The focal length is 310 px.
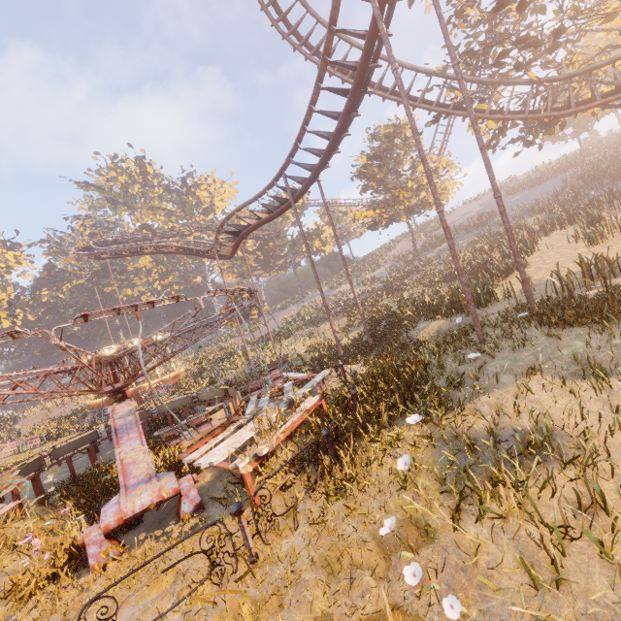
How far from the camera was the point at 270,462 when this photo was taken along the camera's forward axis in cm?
661

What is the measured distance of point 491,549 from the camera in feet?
10.1

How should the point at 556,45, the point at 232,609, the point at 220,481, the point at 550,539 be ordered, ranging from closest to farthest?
1. the point at 550,539
2. the point at 232,609
3. the point at 220,481
4. the point at 556,45

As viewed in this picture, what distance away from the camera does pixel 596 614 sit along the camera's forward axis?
230 centimetres

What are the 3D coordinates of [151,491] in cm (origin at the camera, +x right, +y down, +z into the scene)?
(-280, 319, 548)

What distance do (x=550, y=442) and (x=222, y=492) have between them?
5.61 meters

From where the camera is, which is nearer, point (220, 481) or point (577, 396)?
point (577, 396)

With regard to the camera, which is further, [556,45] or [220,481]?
[556,45]

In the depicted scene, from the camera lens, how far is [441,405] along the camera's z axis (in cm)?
592

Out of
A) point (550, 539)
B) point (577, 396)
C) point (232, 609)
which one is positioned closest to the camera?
point (550, 539)

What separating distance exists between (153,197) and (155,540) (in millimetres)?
71420

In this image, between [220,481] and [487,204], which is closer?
[220,481]

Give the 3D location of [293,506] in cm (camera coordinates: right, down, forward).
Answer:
(-26, 302, 477)

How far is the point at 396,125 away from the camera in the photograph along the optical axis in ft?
98.6

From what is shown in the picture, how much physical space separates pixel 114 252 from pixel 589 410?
3868 cm

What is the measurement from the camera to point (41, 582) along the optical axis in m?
4.82

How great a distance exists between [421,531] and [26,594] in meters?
5.88

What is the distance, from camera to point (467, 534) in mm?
3355

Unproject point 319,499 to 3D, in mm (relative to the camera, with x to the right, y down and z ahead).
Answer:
(147, 3011, 4953)

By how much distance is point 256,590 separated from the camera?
3496 mm

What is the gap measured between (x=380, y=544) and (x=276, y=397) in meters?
10.9

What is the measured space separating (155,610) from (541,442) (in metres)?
5.27

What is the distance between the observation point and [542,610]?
2.48m
